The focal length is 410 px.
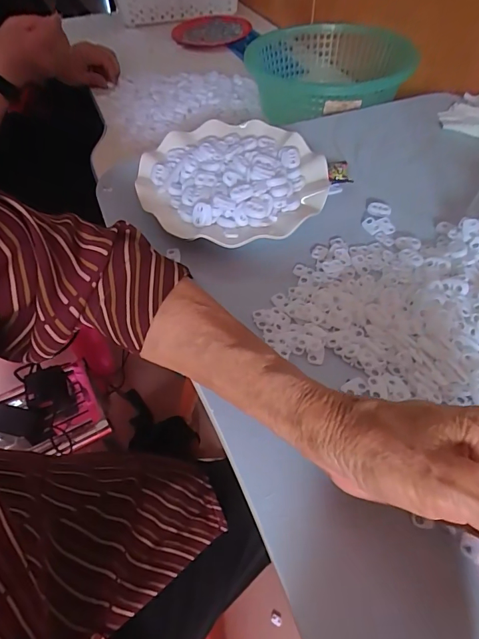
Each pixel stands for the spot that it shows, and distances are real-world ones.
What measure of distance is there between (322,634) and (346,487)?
0.078 m

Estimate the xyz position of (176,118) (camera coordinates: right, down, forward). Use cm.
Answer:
(-9.5, -30.4, 61.9)

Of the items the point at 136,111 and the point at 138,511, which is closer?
the point at 138,511

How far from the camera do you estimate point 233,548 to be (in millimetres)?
444

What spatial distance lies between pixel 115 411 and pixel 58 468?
693mm

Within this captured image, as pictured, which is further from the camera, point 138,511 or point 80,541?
point 138,511

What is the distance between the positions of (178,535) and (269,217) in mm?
315

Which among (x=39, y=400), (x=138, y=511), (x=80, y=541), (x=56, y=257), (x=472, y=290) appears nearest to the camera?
(x=56, y=257)

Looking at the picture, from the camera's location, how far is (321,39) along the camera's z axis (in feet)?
2.015

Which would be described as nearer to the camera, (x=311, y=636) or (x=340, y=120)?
(x=311, y=636)

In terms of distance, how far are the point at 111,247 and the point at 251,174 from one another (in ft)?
0.558

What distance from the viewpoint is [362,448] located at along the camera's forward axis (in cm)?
18.5

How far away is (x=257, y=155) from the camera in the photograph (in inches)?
15.72

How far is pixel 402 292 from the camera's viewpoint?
1.077ft

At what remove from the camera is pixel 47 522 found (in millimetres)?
333

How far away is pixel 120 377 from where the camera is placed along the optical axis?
3.441ft

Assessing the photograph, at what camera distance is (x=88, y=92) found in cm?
75.9

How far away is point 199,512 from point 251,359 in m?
0.266

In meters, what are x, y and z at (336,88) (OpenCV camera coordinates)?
(0.116, -0.276, 0.491)

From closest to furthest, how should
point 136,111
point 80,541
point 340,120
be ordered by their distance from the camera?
point 80,541 < point 340,120 < point 136,111

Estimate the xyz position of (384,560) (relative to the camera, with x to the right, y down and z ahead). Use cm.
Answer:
(8.1, 13.5, 23.0)

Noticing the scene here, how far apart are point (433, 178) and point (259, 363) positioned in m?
0.328

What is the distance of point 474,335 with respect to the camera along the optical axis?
29.4 cm
